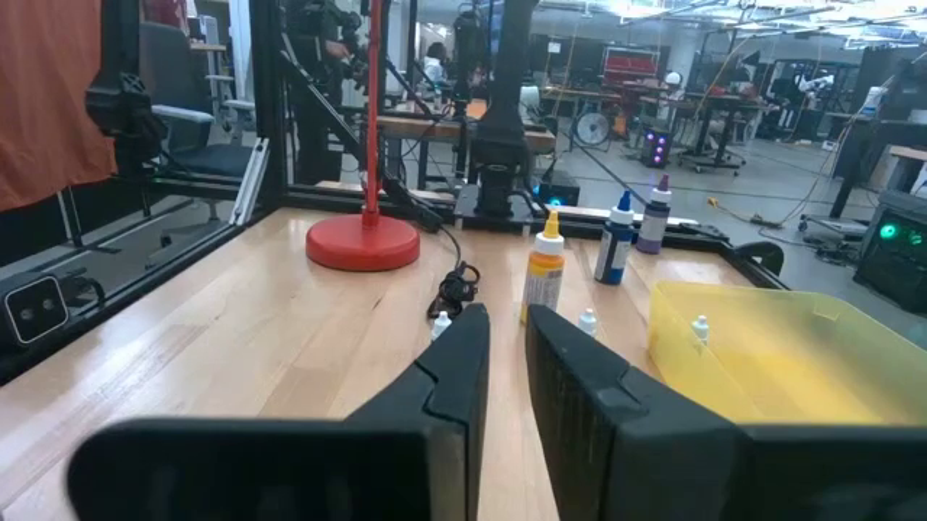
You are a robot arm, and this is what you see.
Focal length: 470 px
If a wipe transition reveals the image starting from the left edge, is the gripper revealed after or before the orange bottle near (545, 259)?
Before
Suppose a grasp at the current spot misses the white cap near (587, 316). Seen from the camera, which side of the empty grasp is the white cap near (587, 316) on, right or left?
Right
If I slice the image with a vertical cut through the gripper, which piece, left or right, would not contain the white cap near (587, 316)?
Left
